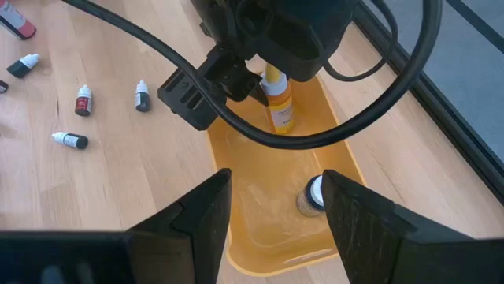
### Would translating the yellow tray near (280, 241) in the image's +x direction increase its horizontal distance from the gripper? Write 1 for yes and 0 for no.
1

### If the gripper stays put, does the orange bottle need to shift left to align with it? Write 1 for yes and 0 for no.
1

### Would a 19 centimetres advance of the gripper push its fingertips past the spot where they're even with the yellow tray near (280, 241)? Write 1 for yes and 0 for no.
1

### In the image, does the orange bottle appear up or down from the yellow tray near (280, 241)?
up

